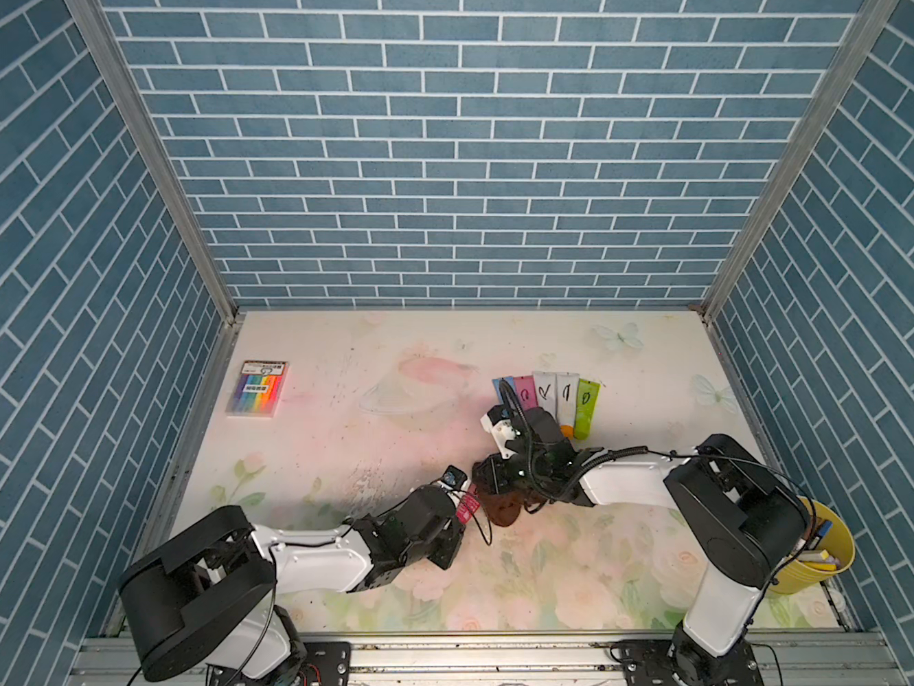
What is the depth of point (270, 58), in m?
0.83
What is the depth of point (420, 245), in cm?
112.4
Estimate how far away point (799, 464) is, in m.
0.97
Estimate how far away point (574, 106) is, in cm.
89.8
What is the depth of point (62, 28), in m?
0.74
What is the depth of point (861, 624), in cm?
83.6
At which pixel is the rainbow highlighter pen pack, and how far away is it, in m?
(258, 386), 1.069 m
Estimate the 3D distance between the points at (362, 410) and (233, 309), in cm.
46.4
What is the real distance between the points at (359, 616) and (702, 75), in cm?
105.7
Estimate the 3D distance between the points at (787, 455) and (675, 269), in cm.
46.2
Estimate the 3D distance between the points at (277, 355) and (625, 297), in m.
0.84
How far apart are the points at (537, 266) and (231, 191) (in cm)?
67.2
